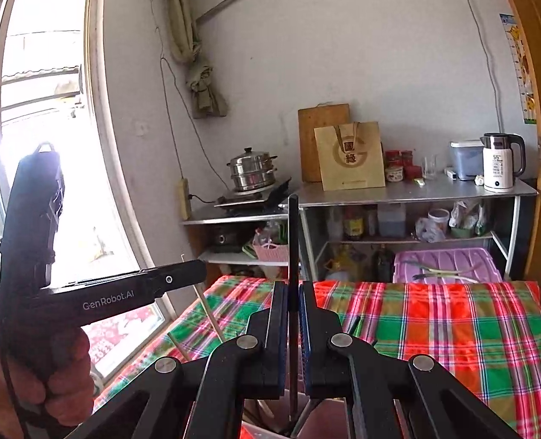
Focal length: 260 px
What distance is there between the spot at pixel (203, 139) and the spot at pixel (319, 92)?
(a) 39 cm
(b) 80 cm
b
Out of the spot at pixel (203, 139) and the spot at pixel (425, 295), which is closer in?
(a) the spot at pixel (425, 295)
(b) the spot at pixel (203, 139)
a
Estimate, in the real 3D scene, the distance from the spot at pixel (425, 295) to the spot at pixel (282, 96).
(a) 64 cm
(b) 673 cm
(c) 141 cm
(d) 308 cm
c
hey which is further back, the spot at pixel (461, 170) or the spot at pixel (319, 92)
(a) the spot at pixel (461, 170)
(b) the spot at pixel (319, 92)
b
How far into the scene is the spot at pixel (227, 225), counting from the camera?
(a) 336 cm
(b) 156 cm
b
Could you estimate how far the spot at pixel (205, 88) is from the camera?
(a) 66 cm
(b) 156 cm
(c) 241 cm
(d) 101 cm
b
